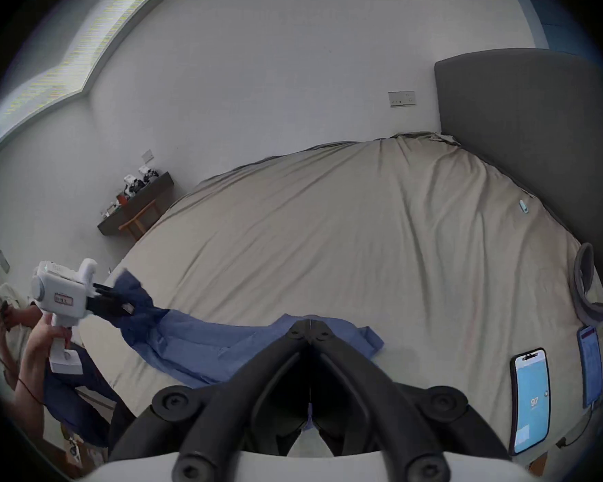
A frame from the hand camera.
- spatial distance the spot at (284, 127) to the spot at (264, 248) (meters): 1.036
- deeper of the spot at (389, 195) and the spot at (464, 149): spot at (464, 149)
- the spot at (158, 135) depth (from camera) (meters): 1.278
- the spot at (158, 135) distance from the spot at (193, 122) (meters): 0.444
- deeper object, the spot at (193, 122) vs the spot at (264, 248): spot at (193, 122)
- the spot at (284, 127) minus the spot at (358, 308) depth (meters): 0.875
